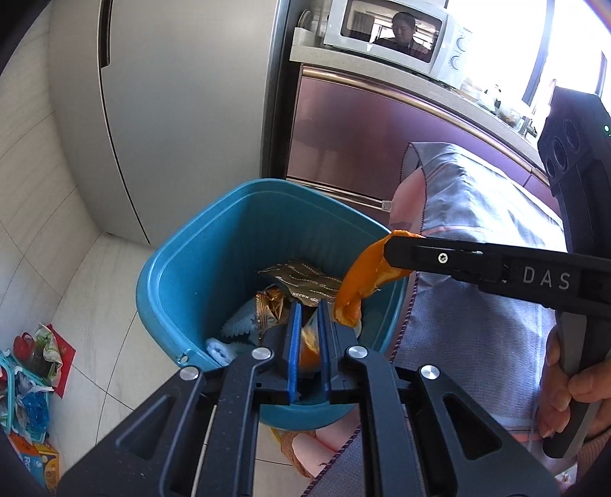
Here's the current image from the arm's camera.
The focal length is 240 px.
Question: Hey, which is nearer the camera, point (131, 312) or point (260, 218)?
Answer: Point (260, 218)

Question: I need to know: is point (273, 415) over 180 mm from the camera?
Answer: No

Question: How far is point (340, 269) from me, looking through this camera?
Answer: 274 mm

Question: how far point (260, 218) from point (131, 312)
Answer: 857 mm

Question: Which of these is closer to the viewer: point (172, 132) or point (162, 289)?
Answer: Point (162, 289)

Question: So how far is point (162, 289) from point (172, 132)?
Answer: 497 mm

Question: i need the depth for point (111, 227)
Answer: 826 mm

